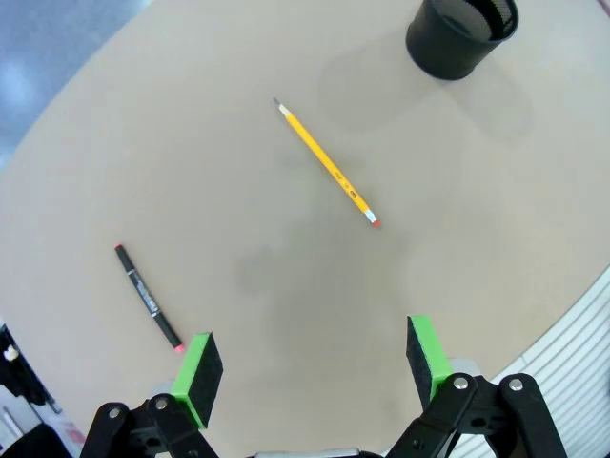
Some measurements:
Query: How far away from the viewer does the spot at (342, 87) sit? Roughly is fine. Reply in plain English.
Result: Maybe 0.33 meters.
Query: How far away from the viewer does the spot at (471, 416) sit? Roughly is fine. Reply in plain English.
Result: Maybe 0.09 meters.
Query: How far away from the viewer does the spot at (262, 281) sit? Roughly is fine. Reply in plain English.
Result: Maybe 0.35 meters.
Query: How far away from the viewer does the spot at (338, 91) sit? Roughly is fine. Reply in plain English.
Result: Maybe 0.33 meters.
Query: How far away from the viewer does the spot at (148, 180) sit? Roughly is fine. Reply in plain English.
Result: Maybe 0.34 meters.
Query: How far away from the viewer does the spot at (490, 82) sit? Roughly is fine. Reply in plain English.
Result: Maybe 0.31 meters.
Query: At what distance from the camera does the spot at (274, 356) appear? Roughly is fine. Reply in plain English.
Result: Approximately 0.35 meters.
